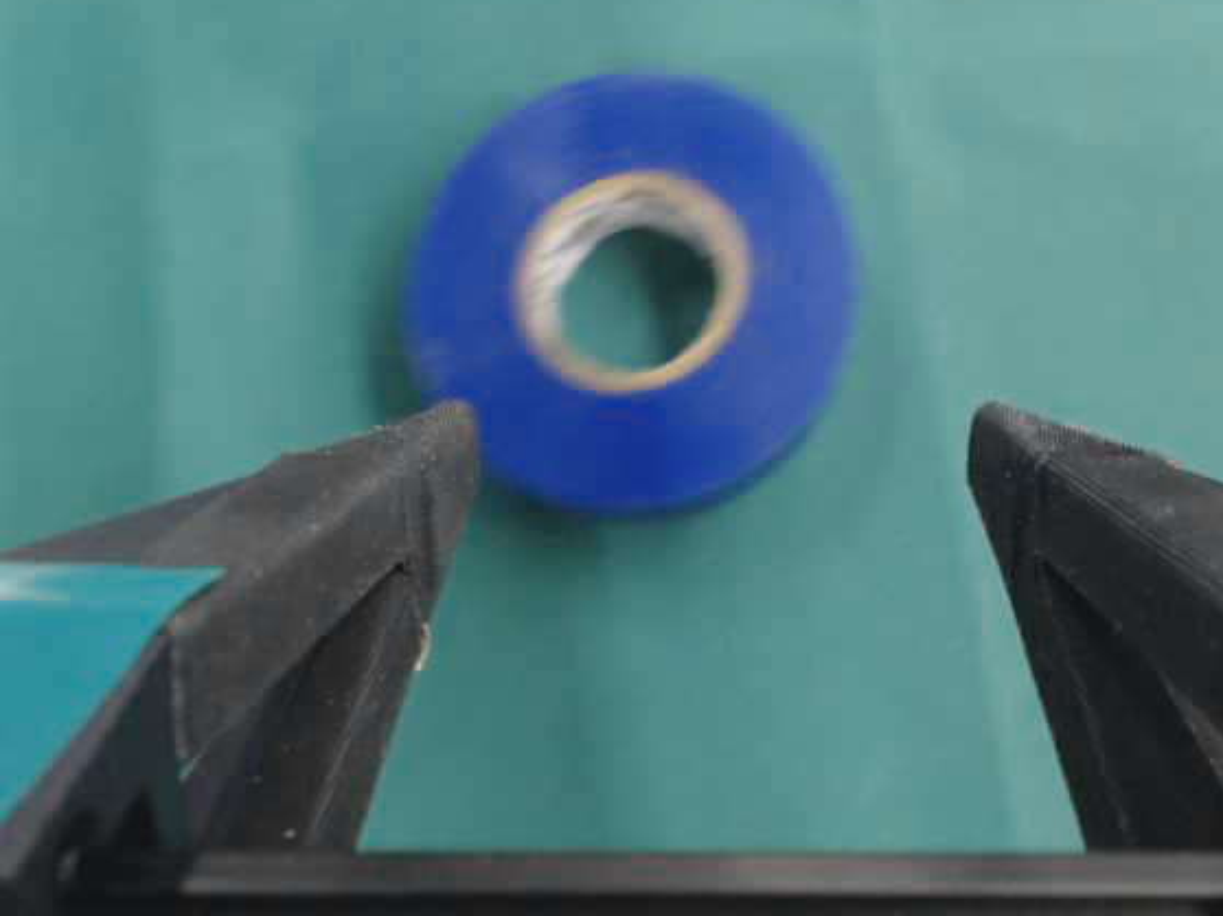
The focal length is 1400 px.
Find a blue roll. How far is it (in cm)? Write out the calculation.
Location: (610, 154)
Edges: (496, 125), (771, 458)
Size in pixels = √((771 − 496)² + (458 − 125)²) = 432 px
True size ≈ 7.2 cm
Distance from the camera = focal length × true size ÷ size in pixels = 1400 × 7.2 ÷ 432 = 23.3 cm
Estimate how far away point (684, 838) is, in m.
0.220
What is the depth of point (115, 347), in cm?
24.7
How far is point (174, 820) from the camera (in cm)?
10.1
